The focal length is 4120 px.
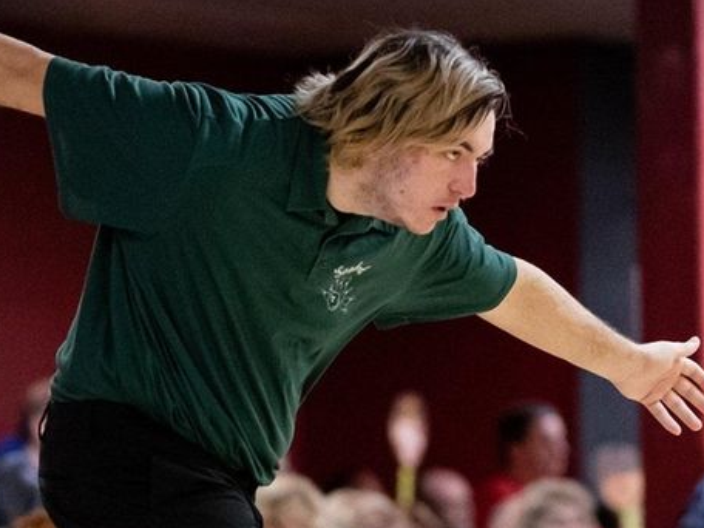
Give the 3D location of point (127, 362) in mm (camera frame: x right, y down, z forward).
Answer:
(-292, 128, 5354)

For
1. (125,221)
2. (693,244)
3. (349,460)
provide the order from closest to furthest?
(125,221) < (693,244) < (349,460)

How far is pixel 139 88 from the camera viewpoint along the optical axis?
536 cm

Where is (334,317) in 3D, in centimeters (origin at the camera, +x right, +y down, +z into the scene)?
(-2, 7, 565)

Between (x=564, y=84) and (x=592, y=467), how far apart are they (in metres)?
1.91

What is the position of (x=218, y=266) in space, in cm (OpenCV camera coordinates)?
(-17, 0, 536)

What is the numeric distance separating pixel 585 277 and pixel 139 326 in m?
14.2

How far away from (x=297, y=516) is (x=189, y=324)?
21.9ft

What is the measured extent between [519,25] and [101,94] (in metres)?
14.0

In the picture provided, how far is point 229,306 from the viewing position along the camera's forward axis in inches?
212

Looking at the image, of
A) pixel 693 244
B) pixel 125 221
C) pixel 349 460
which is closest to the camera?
pixel 125 221

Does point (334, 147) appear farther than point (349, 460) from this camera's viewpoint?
No

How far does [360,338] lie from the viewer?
21.5 m

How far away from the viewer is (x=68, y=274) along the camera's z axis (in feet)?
63.4

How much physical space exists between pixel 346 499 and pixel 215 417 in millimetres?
7535

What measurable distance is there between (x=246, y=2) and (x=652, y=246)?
5.60m

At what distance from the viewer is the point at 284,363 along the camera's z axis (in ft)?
18.3

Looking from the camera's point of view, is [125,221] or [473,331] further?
[473,331]

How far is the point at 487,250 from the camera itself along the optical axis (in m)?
6.11

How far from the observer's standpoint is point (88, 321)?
5471 millimetres

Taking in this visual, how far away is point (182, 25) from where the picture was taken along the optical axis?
19322 mm

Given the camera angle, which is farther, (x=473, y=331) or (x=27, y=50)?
(x=473, y=331)

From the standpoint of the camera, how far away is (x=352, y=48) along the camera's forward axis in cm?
2043
